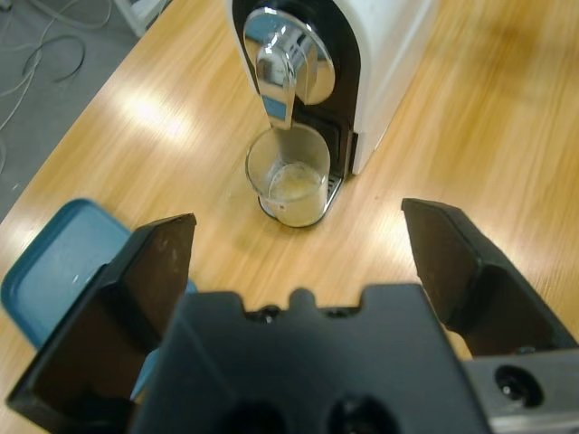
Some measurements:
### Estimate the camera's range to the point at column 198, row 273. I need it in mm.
319 mm.

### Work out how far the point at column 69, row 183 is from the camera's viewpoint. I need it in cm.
37.1 cm.

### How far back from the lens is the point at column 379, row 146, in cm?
33.7 cm.

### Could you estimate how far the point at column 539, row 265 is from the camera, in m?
0.281 m.

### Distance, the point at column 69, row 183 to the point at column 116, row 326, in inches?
16.1 in.

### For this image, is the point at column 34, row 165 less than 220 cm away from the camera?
Yes.

